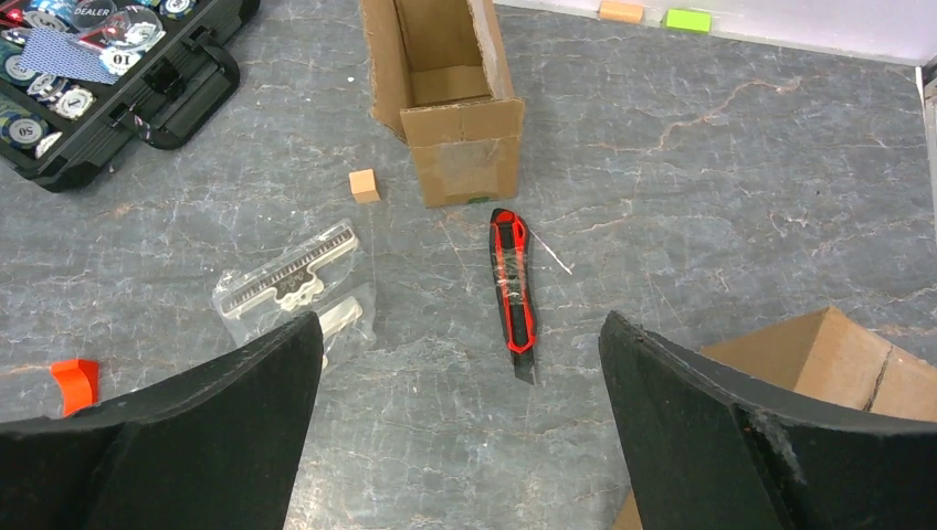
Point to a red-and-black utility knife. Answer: (x=512, y=296)
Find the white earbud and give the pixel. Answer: I can't tell, because I don't see any white earbud.
